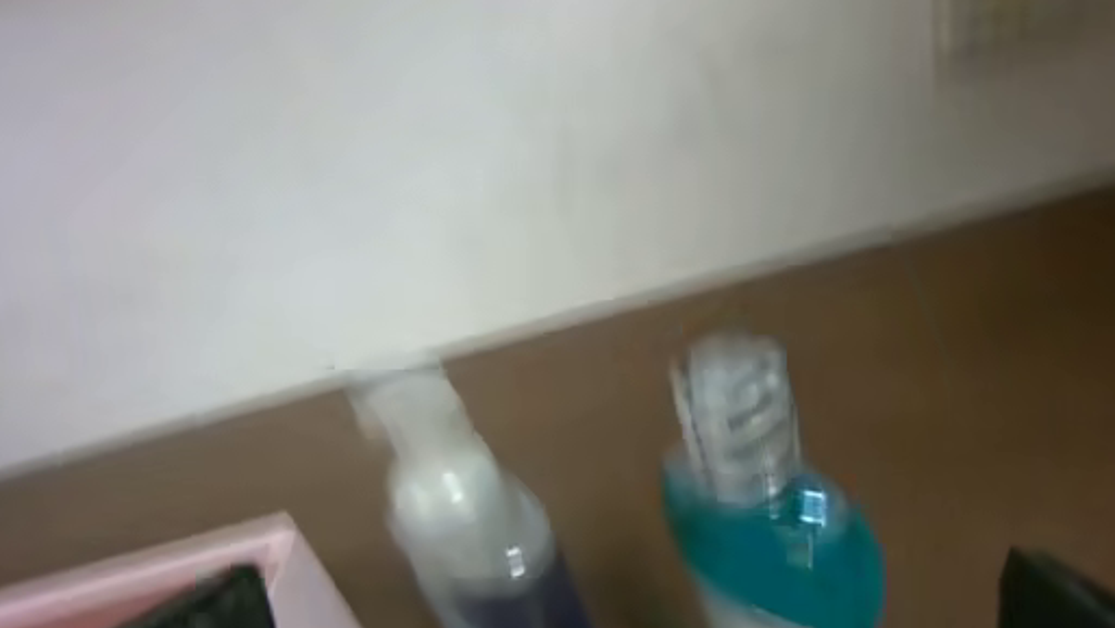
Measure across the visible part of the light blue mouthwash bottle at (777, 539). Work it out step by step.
True size ≈ 5.3 cm
Endpoints: (690, 564), (862, 516)
Apparent size = √((862 - 690)² + (564 - 516)²) = 179 px
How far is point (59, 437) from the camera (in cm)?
66.7
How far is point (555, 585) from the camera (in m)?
0.274
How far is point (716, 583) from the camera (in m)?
0.211
